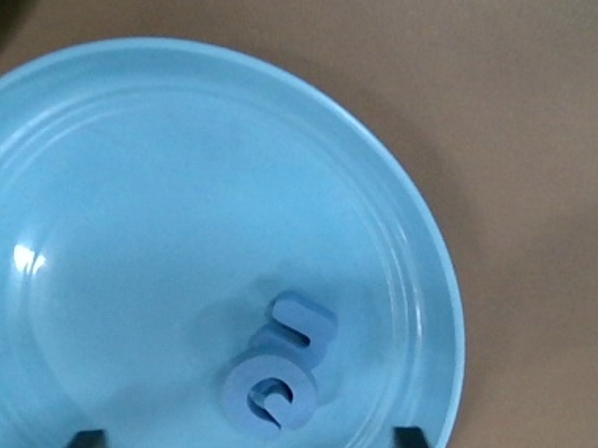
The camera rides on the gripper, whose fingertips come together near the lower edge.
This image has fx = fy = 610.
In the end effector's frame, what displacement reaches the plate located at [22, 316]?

Approximately 9 centimeters to the left, 2 centimeters up and 7 centimeters forward.

